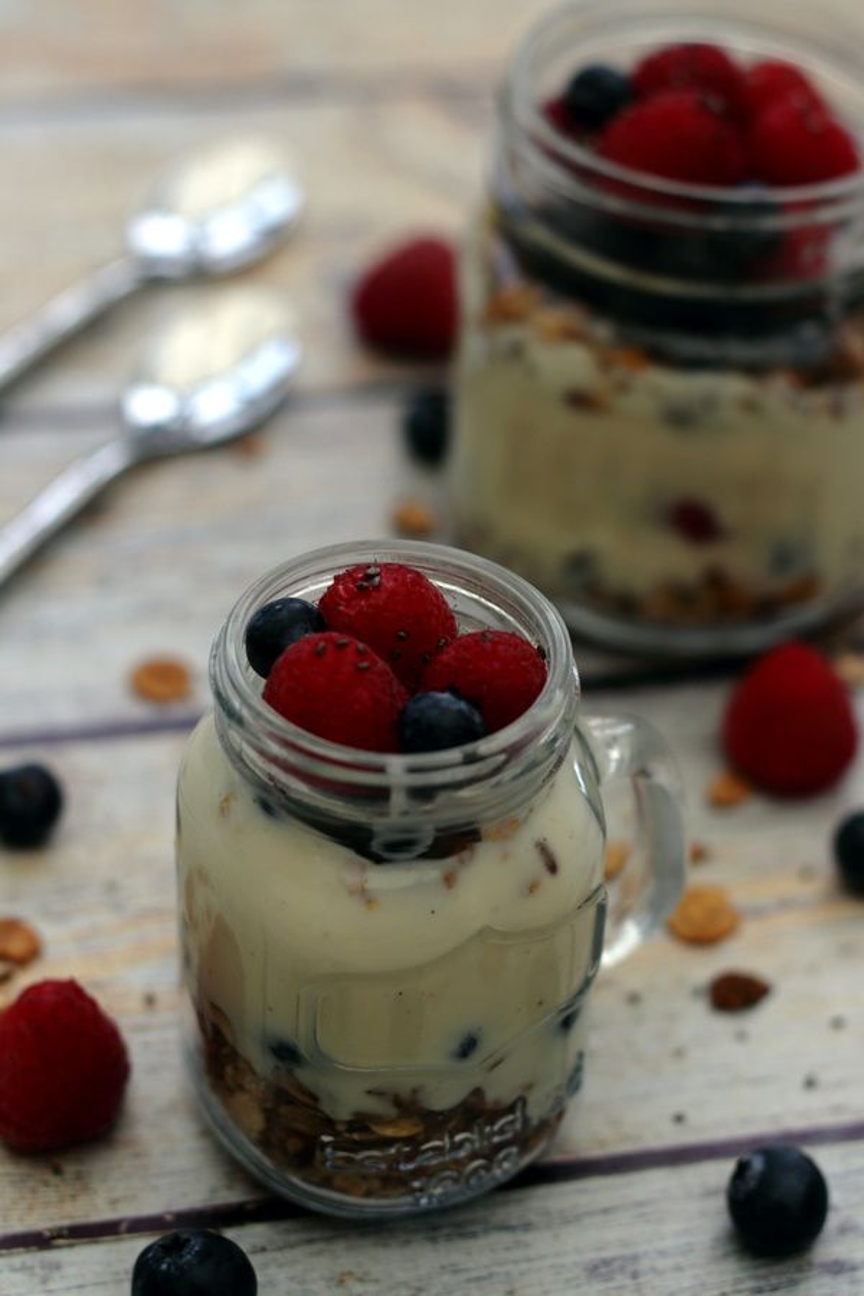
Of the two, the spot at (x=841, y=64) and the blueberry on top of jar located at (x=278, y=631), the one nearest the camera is the blueberry on top of jar located at (x=278, y=631).
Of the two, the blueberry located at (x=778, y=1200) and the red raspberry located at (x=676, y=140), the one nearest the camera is the blueberry.
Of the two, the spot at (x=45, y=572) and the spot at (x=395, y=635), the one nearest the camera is the spot at (x=395, y=635).
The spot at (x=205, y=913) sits 376 millimetres from the camera.
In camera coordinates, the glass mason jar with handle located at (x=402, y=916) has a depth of 357 millimetres.
